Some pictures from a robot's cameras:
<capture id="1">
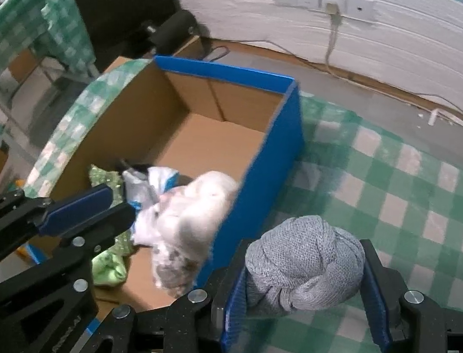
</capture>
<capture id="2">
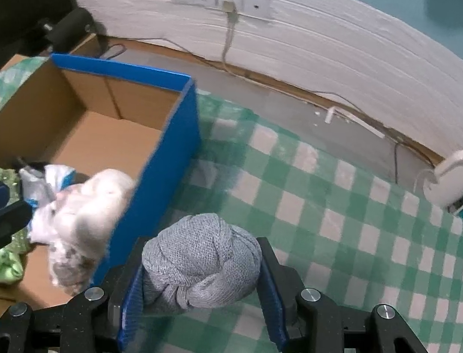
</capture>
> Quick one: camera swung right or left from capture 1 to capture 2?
right
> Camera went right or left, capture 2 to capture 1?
left
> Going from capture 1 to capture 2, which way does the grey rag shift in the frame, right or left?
left
